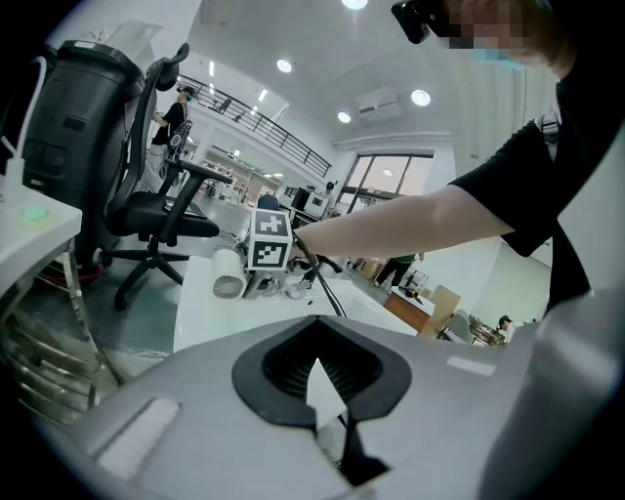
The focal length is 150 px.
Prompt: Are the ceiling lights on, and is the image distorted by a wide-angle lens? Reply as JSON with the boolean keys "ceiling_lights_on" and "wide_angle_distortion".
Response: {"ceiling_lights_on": true, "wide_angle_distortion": true}

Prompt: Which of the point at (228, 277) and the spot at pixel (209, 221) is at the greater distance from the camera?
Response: the spot at pixel (209, 221)

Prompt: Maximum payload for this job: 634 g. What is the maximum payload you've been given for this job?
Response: 634 g

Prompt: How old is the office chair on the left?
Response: I can't tell the chair's age from this photo.

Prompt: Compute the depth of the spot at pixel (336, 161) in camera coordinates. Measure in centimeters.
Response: 621 cm

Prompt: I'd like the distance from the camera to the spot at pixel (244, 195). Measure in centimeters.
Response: 503 cm

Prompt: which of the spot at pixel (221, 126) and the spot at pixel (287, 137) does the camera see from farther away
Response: the spot at pixel (287, 137)

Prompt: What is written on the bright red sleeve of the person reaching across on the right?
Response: The sleeve of the person on the right is black, not red, and I can't see any writing on it.

